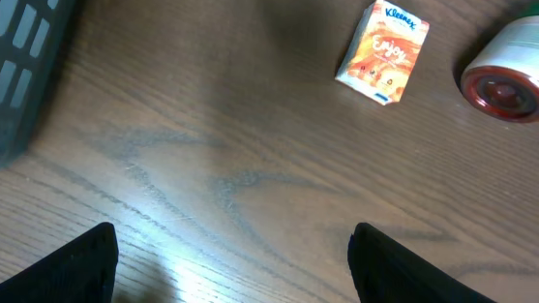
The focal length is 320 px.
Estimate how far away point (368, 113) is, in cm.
27.7
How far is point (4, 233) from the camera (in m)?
0.25
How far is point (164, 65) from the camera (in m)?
0.27
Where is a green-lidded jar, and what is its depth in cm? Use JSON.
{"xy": [501, 75], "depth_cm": 23.8}
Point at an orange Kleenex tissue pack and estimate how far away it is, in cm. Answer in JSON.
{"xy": [391, 31], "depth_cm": 25.2}
